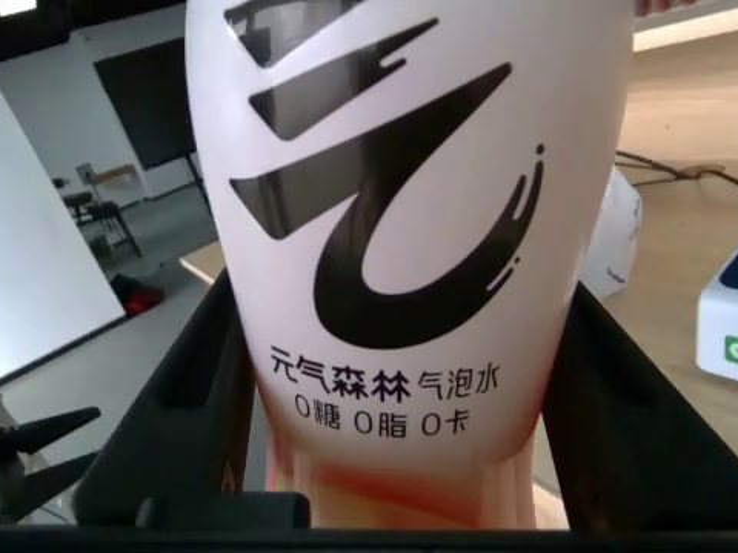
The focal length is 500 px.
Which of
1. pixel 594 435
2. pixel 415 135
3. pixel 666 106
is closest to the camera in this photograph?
pixel 415 135

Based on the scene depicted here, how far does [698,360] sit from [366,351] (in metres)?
0.318

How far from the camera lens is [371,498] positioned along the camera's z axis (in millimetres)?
88

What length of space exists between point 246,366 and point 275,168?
0.144ft

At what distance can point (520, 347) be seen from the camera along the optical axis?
0.257 ft

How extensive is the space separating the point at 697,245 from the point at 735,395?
20.5 cm

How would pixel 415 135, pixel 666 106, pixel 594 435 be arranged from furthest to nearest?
pixel 666 106 > pixel 594 435 > pixel 415 135

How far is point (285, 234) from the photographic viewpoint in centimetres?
6.9

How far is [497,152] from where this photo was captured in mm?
61

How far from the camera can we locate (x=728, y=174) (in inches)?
22.03

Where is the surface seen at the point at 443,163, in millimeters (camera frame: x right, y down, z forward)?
(9, -14, 61)

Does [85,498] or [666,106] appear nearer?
[85,498]

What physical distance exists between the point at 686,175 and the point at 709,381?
37.2 cm

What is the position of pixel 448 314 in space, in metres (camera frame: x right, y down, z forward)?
(0.011, 0.005, 0.071)

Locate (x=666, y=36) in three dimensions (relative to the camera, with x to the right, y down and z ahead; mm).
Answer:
(266, -215, 450)

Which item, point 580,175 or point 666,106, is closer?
point 580,175

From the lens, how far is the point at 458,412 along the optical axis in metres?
0.080

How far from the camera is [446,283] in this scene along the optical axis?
0.069 meters

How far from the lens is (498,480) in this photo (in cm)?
9.1

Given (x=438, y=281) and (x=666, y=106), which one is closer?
(x=438, y=281)

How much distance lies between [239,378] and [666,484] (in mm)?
66

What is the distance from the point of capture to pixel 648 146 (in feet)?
2.133
